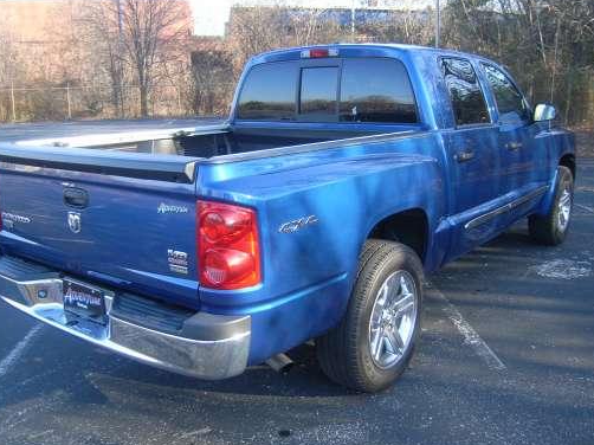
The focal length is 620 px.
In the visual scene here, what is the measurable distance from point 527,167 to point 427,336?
2.04 m

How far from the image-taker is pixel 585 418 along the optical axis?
128 inches

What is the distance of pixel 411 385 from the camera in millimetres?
3652

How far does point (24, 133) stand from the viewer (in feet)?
84.3

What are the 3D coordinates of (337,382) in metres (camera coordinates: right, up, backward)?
(0.23, -0.90, -3.49)

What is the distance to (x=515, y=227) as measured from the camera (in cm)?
730

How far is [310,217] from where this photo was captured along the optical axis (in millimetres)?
2860

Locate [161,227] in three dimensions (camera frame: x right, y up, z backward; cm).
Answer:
(-61, -2, -276)

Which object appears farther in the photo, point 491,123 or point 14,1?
point 14,1

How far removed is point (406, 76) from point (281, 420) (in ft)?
7.83

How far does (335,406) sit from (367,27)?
3176 cm

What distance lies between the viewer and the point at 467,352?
4.08 meters

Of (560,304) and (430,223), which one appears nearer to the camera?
(430,223)

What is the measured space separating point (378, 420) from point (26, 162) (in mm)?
2358

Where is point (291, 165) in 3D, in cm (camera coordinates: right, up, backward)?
(-3, 28, -299)

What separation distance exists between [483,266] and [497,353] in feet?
6.41

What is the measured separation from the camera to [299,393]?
358cm

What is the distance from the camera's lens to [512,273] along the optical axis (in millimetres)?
5647

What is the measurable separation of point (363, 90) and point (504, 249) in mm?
2872

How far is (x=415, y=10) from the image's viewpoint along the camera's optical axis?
32.0 meters

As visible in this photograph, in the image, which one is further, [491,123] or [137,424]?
[491,123]

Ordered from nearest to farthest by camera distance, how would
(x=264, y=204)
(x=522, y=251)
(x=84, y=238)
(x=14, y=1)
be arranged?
(x=264, y=204), (x=84, y=238), (x=522, y=251), (x=14, y=1)

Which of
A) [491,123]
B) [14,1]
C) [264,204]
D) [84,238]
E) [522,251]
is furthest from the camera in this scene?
[14,1]
